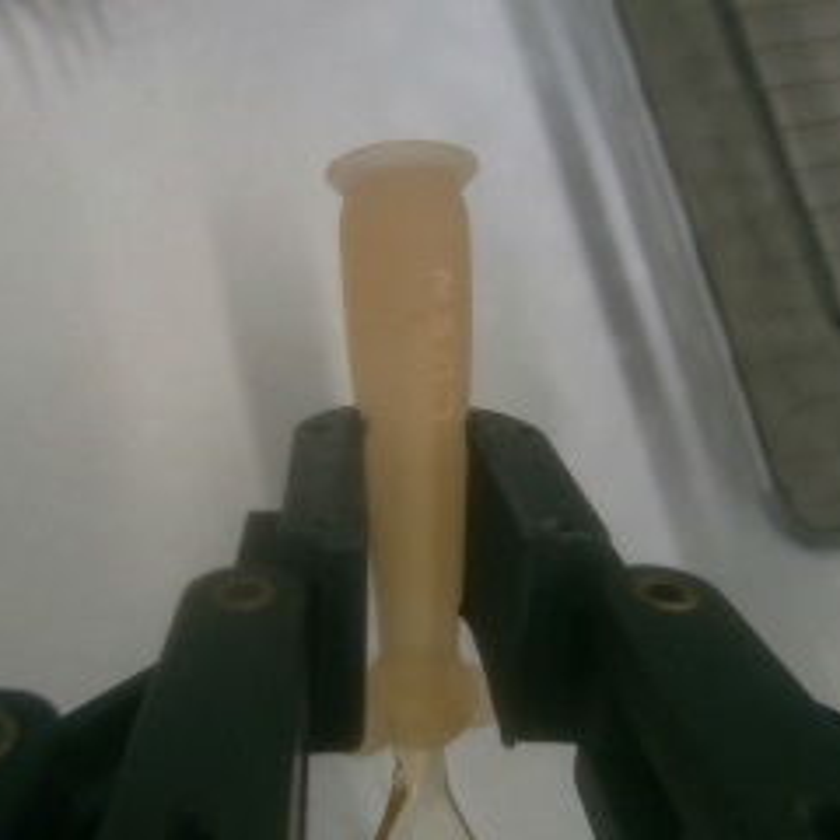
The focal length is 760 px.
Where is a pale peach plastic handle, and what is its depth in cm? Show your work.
Pixel: (400, 183)
Endpoints: (402, 145), (406, 743)
Apparent size = √((406 − 402)² + (743 − 145)²) = 598 px
Actual size ≈ 6.9 cm
Distance = focal length × actual size ÷ apparent size = 760 × 6.9 ÷ 598 = 8.8 cm
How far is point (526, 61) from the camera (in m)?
0.169
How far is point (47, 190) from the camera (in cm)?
15.0
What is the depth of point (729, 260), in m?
0.153
